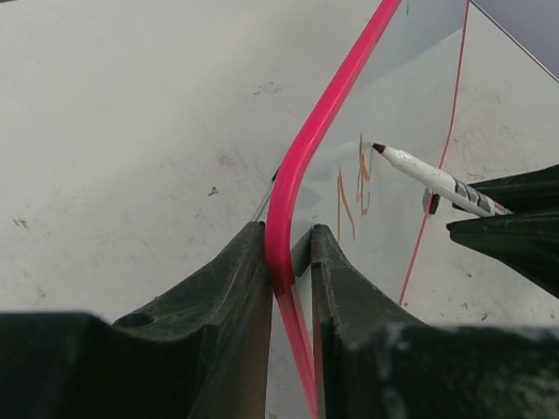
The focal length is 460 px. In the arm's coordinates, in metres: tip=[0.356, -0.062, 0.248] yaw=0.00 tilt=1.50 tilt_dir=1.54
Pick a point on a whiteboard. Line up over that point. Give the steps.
Whiteboard: pixel (387, 103)
Going straight down, the gripper lands at: (288, 233)
Error right in the image ≈ 0.045 m
Error up in the image ≈ 0.076 m
Image right, in the arm's axes = (cos(yaw), sin(yaw)) = (cos(0.00), sin(0.00)) = (1.000, 0.000)
Image up, in the arm's axes = (-sin(yaw), cos(yaw)) = (0.000, 1.000)
Move = error right × image right + error up × image up = 0.045 × (1.000, 0.000) + 0.076 × (0.000, 1.000) = (0.045, 0.076) m
Goal = tip + move = (0.356, -0.062) + (0.045, 0.076) = (0.401, 0.014) m
Length of the move = √(0.045² + 0.076²) = 0.088 m
Lined up before moving (within 0.02 m)? 0.088 ≥ 0.02, so no
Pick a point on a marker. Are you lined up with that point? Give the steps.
Marker: pixel (444, 185)
Going straight down, the gripper lands at: (288, 233)
Error right in the image ≈ 0.080 m
Error up in the image ≈ 0.049 m
Image right, in the arm's axes = (cos(yaw), sin(yaw)) = (cos(0.00), sin(0.00)) = (1.000, 0.000)
Image up, in the arm's axes = (-sin(yaw), cos(yaw)) = (0.000, 1.000)
Move = error right × image right + error up × image up = 0.080 × (1.000, 0.000) + 0.049 × (0.000, 1.000) = (0.080, 0.049) m
Goal = tip + move = (0.356, -0.062) + (0.080, 0.049) = (0.436, -0.013) m
Length of the move = √(0.080² + 0.049²) = 0.094 m
Lined up (within 0.02 m)? 0.094 ≥ 0.02, so no
